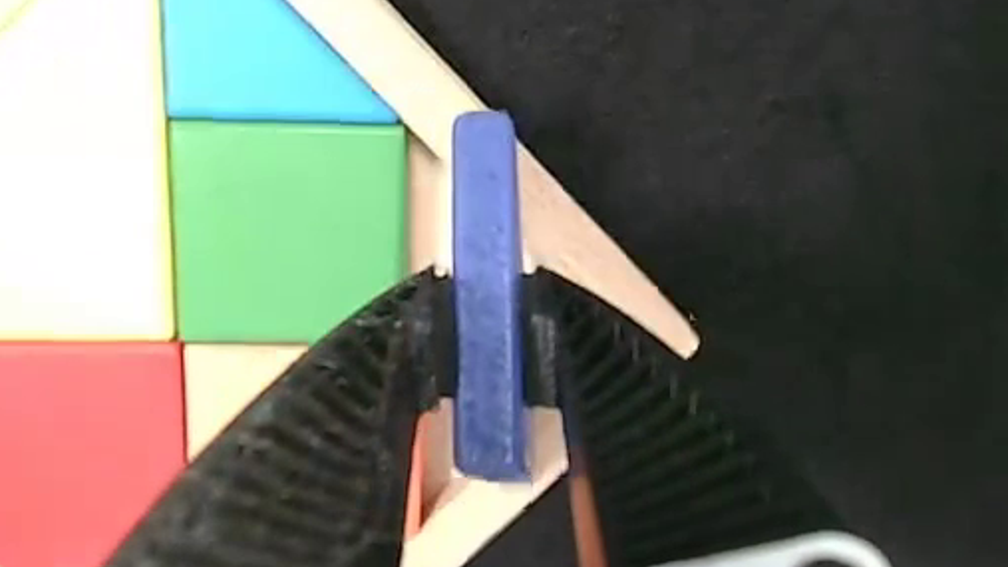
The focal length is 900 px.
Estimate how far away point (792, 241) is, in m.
0.158
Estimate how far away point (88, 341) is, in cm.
14.6
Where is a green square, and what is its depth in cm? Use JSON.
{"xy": [291, 211], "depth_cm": 14.4}
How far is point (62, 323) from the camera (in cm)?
14.6
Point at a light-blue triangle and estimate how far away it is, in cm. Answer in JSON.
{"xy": [247, 60], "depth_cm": 14.1}
